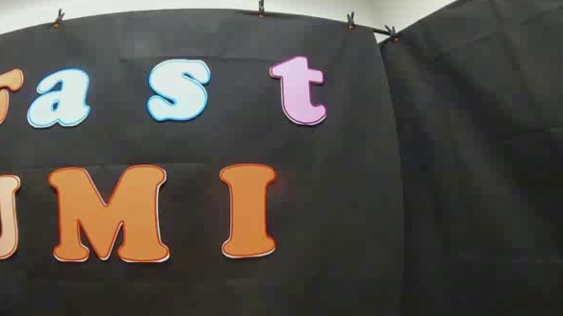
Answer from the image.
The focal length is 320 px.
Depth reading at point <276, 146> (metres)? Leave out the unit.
0.930
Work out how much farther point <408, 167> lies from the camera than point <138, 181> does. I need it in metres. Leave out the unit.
0.220
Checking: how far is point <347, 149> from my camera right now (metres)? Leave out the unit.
1.001
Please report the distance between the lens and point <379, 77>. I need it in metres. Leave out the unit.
1.123
